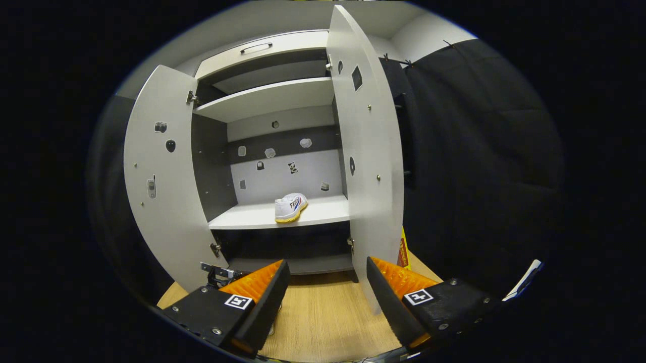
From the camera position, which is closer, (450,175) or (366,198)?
(366,198)

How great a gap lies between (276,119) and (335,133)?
252 mm

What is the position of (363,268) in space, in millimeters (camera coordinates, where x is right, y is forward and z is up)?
(89, 310, -212)

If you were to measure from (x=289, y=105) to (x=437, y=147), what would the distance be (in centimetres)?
78.2

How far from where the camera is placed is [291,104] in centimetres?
53.0

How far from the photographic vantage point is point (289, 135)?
0.611 metres

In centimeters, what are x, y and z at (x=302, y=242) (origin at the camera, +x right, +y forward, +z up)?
(-9.0, 63.5, -27.1)

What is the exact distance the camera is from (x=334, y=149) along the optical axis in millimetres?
631

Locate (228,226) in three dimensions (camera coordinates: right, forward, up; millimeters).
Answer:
(-290, 415, -140)

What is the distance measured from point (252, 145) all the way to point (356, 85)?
0.549 meters

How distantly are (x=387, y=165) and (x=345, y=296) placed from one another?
0.546m

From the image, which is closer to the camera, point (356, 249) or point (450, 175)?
point (356, 249)

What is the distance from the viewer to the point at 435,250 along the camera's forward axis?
2.484 ft

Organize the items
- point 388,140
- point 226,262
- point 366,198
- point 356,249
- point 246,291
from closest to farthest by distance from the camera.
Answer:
point 246,291 → point 388,140 → point 366,198 → point 356,249 → point 226,262

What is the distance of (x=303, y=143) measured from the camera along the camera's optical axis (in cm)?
62.1

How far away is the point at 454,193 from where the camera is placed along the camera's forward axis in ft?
2.124

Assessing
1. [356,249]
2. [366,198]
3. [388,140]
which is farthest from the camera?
[356,249]

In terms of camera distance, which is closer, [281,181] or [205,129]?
[205,129]

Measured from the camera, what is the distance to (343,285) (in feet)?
1.627

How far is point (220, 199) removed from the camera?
529 mm

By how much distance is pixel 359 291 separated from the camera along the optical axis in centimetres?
45.2

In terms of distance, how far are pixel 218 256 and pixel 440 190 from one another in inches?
43.20

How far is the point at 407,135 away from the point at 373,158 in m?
0.810
